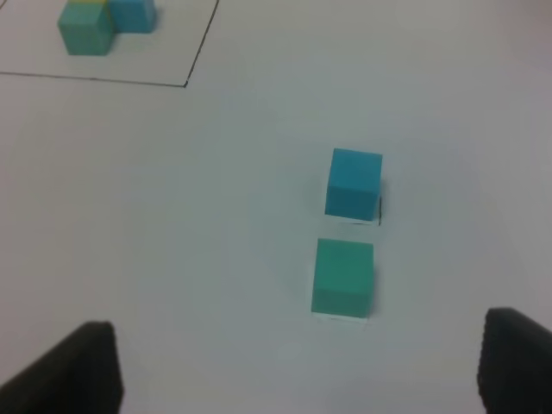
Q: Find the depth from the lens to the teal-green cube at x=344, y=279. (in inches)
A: 14.2 in
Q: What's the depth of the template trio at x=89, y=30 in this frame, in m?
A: 0.547 m
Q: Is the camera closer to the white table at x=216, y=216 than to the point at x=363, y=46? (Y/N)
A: Y
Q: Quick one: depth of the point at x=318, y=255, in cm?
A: 36.9 cm
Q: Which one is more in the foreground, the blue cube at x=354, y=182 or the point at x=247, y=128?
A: The blue cube at x=354, y=182
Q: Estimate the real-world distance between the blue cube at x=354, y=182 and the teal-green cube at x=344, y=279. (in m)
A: 0.087 m
